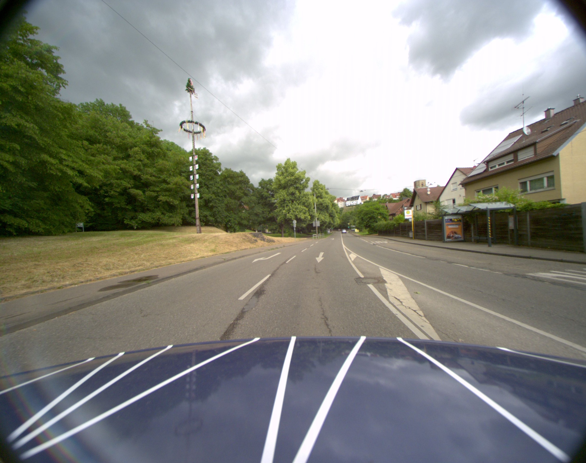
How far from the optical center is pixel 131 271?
8.60m

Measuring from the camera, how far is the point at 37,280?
252 inches

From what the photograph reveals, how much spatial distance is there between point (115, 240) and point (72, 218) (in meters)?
9.48

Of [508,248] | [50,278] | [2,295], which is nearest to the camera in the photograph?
[2,295]

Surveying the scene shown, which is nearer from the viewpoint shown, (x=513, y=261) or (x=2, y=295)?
(x=2, y=295)

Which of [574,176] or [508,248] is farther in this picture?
[574,176]

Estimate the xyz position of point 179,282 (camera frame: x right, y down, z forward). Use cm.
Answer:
(-409, 175, 734)

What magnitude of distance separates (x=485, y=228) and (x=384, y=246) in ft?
23.3

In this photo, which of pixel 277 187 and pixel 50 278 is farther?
pixel 277 187

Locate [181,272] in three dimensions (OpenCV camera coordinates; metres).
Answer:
(-4.70, 1.63, 8.59)

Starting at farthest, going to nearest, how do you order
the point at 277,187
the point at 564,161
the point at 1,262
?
the point at 277,187, the point at 564,161, the point at 1,262

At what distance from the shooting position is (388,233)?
117 feet

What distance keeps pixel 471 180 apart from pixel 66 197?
41.4 m

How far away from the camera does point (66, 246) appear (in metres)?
12.0

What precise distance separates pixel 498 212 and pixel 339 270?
503 inches

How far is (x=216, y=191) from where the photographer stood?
3925 cm

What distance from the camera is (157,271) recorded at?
9265 mm

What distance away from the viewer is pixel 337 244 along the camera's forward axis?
79.1ft

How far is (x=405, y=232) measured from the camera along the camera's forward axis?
27.5 metres

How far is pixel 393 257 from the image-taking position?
477 inches

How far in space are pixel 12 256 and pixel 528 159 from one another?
118 feet

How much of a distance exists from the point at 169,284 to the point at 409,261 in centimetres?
1078

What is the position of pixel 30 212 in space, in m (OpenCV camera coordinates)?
(-17.57, -1.42, 13.71)
